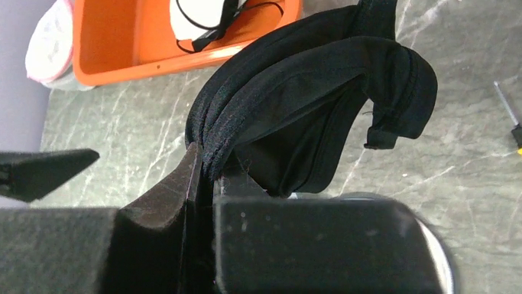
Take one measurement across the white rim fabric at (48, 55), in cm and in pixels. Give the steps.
Real size ≈ 13.1 cm
Edges: (48, 81), (50, 9)
Size in pixels = √((50 - 48)² + (81 - 9)²) = 72 px
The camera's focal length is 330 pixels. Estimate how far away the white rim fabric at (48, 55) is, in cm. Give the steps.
Depth = focal length · real size / size in pixels = 330 · 13.1 / 72 = 60.0 cm
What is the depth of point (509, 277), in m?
0.301
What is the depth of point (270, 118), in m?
0.125
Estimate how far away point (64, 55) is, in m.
0.569
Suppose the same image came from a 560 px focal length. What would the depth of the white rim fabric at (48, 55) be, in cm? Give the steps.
Depth = focal length · real size / size in pixels = 560 · 13.1 / 72 = 101.9 cm
